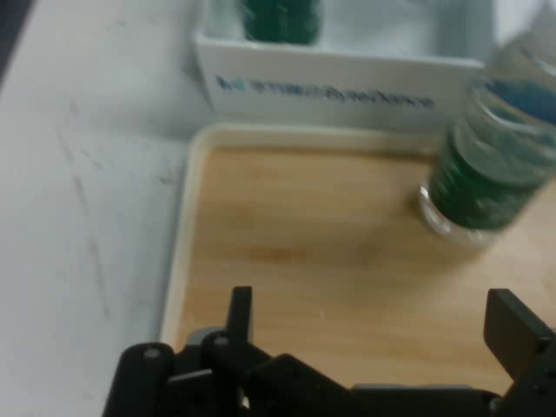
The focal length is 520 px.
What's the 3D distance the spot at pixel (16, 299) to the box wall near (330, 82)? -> 26.2cm
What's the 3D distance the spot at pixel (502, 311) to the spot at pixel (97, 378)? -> 26.9cm
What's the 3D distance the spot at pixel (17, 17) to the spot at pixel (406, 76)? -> 34.4cm
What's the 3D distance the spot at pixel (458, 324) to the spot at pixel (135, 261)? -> 22.2cm
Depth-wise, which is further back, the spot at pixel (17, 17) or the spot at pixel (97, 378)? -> the spot at pixel (17, 17)
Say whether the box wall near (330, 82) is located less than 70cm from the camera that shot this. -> yes
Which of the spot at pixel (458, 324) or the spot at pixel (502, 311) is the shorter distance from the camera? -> the spot at pixel (502, 311)
